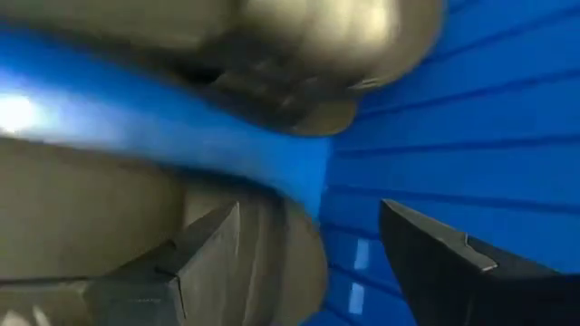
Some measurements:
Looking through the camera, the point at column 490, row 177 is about 162 millimetres away.
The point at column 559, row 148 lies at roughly 140 millimetres from the camera.
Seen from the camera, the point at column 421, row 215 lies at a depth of 90 millimetres.
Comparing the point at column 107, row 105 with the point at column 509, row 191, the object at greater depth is the point at column 107, row 105.
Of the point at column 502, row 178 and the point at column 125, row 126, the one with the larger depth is the point at column 125, row 126.
